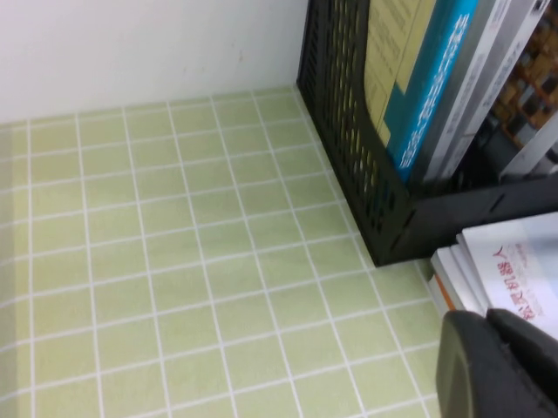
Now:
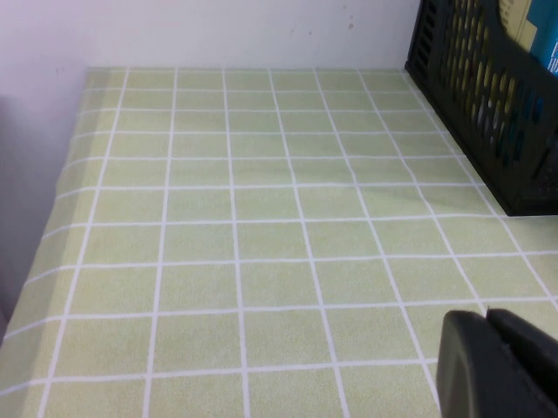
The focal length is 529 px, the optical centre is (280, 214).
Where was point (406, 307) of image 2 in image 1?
[295, 380]
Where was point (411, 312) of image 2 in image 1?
[298, 386]
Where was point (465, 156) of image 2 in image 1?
[345, 200]
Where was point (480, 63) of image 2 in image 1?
[353, 129]
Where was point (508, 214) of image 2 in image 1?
[375, 266]
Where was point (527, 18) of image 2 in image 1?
[384, 120]
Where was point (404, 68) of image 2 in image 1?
[296, 84]
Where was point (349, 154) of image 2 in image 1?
[248, 214]
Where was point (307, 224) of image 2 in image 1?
[216, 306]
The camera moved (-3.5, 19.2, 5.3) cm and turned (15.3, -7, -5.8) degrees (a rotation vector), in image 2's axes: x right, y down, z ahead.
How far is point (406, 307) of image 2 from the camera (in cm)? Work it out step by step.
In image 1: (295, 380)
Lens distortion: small
Without the rotation = (295, 380) rotated by (-15.3, 7, 5.8) degrees = (340, 561)
Shift in y = 561 - 307 = 254 px
Pixels from centre = 561 - 214 = 347 px
Depth = (focal length * move down - pixels from centre * move ahead) / shift = (529 * 19.2 - 347 * 5.3) / 254 = (10156.8 - 1839.1) / 254 = 8317.7 / 254 = 32.7 cm
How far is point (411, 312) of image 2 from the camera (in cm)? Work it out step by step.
In image 1: (298, 386)
Lens distortion: small
Without the rotation = (298, 386) rotated by (-15.3, 7, 5.8) degrees = (343, 569)
Shift in y = 569 - 312 = 257 px
Pixels from centre = 569 - 214 = 355 px
Depth = (focal length * move down - pixels from centre * move ahead) / shift = (529 * 19.2 - 355 * 5.3) / 257 = (10156.8 - 1881.5) / 257 = 8275.3 / 257 = 32.2 cm
